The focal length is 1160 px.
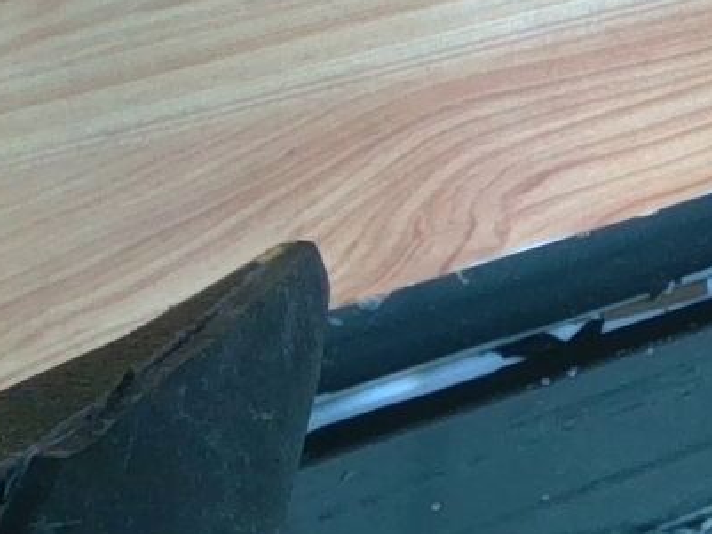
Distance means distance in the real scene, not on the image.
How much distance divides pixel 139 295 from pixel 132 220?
17 mm

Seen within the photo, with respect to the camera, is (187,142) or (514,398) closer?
(187,142)

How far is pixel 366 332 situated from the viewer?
0.881ft

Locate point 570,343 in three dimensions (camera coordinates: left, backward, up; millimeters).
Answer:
(-53, -283, -19)

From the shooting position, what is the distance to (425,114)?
0.23m

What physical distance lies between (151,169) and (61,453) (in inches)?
5.59

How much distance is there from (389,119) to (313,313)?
0.09 m

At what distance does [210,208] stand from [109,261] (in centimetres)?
2.1

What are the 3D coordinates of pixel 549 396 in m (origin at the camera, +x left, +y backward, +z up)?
(-0.047, -0.283, -0.032)

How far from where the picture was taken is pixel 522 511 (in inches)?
11.84

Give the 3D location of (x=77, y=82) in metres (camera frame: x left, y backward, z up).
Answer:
(0.047, -0.214, 0.033)

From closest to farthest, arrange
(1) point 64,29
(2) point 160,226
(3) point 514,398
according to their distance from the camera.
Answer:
(1) point 64,29, (2) point 160,226, (3) point 514,398

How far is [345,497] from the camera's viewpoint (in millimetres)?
285

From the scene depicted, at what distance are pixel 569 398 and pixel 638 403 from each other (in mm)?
20

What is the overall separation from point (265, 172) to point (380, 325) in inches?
2.11

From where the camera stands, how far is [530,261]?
26.6 centimetres

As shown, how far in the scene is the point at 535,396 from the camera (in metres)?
0.28

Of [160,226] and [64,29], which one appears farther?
[160,226]

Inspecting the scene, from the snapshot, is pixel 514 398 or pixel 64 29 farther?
pixel 514 398

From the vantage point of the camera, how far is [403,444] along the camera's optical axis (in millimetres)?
280

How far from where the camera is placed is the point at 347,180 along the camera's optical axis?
23.6 cm

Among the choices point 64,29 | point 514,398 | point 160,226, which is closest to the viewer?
point 64,29

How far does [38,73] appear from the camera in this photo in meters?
0.21
